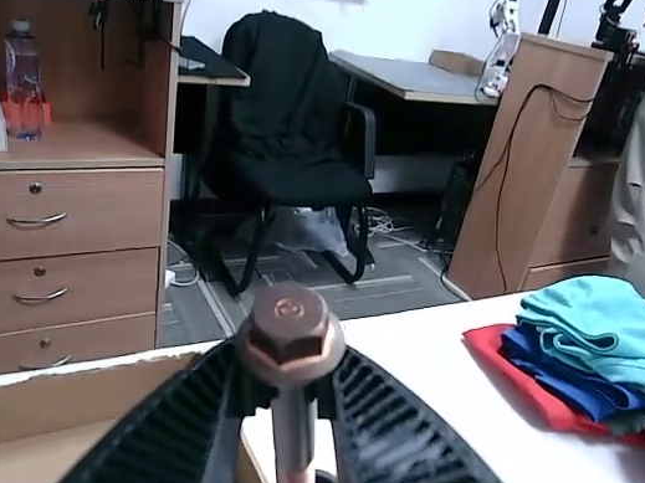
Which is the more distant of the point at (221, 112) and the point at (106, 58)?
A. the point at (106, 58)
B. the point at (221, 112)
B.
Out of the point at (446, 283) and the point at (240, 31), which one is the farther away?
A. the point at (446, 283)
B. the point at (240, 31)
A.
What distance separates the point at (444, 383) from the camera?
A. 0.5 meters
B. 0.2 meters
A.
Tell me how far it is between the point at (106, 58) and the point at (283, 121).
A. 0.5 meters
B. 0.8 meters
B.
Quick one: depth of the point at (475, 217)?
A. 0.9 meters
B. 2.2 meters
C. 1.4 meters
B.
